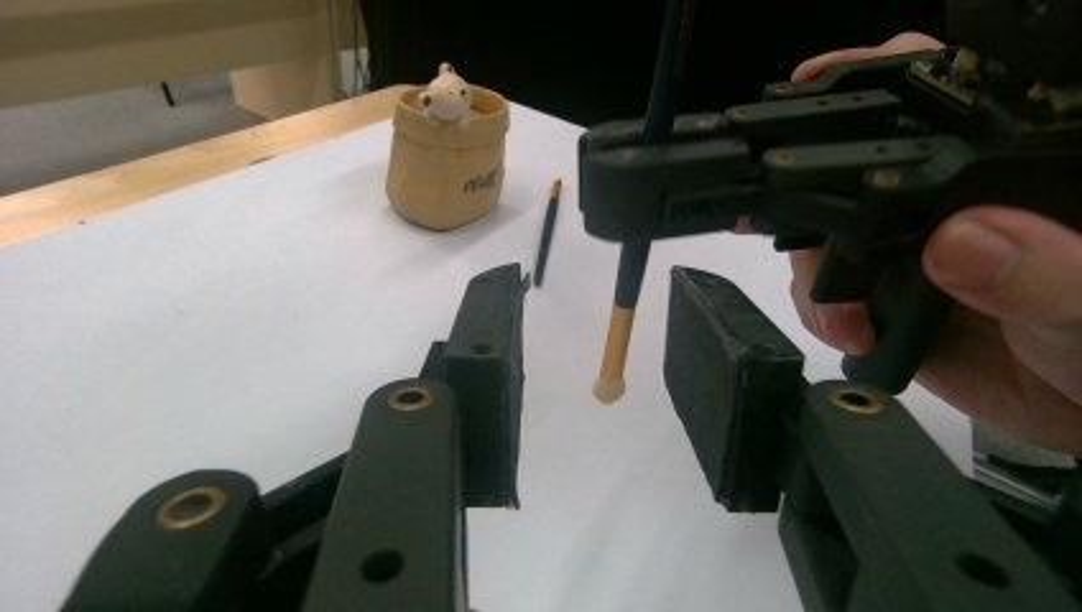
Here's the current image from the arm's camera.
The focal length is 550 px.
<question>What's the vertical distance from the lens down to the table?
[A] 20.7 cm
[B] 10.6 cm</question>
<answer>A</answer>
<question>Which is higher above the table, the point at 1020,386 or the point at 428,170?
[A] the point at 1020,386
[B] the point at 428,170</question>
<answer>A</answer>
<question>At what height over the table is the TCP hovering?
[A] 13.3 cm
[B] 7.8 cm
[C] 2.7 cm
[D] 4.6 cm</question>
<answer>A</answer>
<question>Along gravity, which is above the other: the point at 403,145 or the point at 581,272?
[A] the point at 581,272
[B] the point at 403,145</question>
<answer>B</answer>
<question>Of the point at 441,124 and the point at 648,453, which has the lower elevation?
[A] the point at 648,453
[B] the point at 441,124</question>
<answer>A</answer>
